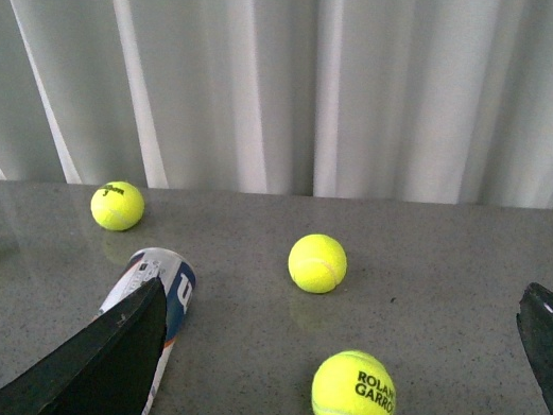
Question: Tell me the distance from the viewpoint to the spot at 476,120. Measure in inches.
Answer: 23.1 inches

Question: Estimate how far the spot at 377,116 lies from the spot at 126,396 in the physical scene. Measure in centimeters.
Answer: 59.2 centimeters

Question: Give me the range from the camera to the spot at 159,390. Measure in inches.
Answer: 15.7 inches

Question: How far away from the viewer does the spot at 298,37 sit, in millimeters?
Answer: 582 millimeters

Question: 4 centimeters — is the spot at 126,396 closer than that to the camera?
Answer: No

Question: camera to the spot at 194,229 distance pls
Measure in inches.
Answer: 24.5 inches

